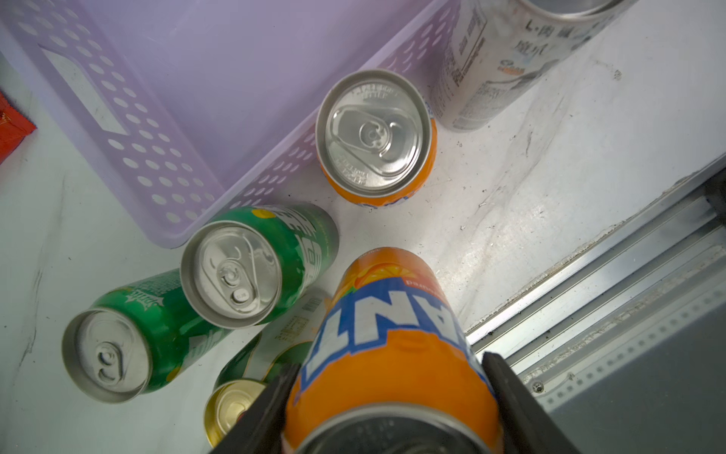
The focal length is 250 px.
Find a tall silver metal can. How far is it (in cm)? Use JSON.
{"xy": [510, 40], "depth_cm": 9.5}
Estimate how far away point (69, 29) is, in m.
0.198
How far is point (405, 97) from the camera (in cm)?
11.2
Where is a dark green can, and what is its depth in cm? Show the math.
Position in the image: (140, 336)
Edges: (103, 295), (171, 380)
Span in the image = √((171 − 103)² + (380 − 295)²) = 109 px
Physical span ≈ 6.0 cm
Distance from the camera = focal length × physical span ÷ span in the image = 250 × 6.0 ÷ 109 = 13.8 cm
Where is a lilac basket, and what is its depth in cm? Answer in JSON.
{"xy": [182, 90], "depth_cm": 22.6}
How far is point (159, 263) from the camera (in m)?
0.255
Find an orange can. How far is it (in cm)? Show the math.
Position in the image: (374, 125)
Edges: (317, 148), (435, 126)
Span in the image = √((435 − 317)² + (148 − 126)²) = 120 px
Physical span ≈ 5.4 cm
Distance from the camera = focal length × physical span ÷ span in the image = 250 × 5.4 ÷ 120 = 11.2 cm
